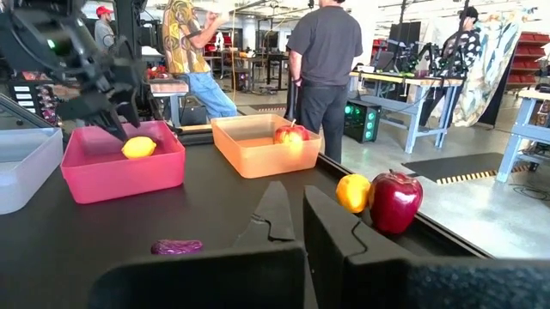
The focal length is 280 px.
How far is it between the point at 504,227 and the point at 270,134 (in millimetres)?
2042

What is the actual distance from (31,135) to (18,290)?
445 mm

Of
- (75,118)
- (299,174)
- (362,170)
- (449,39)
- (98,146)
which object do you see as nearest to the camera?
(75,118)

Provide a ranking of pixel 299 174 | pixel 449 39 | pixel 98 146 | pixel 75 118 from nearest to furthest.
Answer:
1. pixel 75 118
2. pixel 299 174
3. pixel 98 146
4. pixel 449 39

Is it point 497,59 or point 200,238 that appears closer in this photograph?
point 200,238

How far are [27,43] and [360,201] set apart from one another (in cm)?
50.5

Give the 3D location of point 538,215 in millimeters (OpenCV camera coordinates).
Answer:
(2013, 468, 2104)

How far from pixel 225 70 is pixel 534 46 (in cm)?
477.2

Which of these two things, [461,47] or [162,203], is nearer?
[162,203]

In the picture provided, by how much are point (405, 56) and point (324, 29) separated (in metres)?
2.276

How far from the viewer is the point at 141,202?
1.466ft

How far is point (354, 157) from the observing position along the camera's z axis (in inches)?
123.35

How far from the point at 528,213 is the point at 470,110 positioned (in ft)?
7.580

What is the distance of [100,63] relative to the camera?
1.466ft

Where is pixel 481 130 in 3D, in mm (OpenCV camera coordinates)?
(3202, -347, 4255)

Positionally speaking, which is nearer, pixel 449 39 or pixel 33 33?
pixel 33 33

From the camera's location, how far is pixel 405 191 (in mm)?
373

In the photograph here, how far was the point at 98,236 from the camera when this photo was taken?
364 mm

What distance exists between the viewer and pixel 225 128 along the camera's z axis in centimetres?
76.8

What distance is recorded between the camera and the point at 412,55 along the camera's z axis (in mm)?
3402

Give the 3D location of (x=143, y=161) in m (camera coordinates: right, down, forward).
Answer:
(-0.213, 0.014, 0.455)

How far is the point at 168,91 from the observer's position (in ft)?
6.631

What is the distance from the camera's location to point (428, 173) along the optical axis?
276.9 cm
